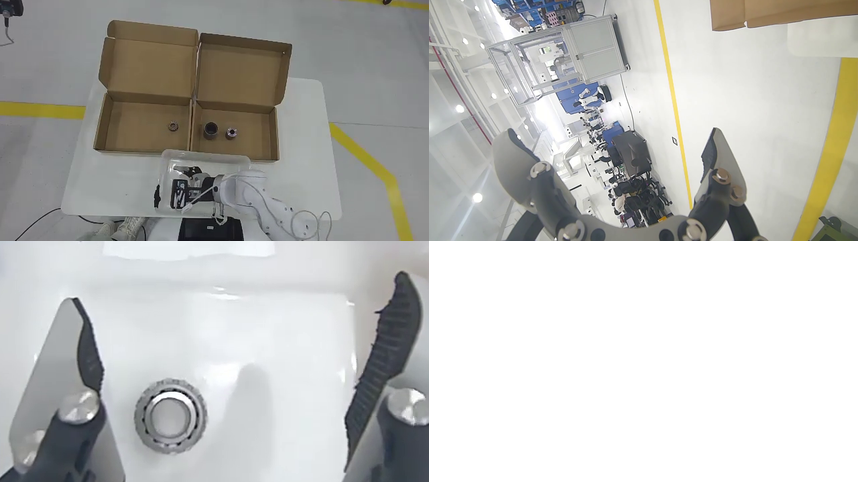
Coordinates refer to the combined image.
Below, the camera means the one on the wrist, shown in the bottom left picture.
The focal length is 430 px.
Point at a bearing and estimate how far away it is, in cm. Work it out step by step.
Position in the image: (168, 417)
Edge pixels: (170, 378), (170, 454)
Apparent span = 454 − 378 = 76 px
True span ≈ 3.7 cm
Distance = focal length × true span / apparent span = 430 × 3.7 / 76 = 20.9 cm
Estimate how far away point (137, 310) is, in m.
0.239
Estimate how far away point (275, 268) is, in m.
0.222
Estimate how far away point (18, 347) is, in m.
0.229
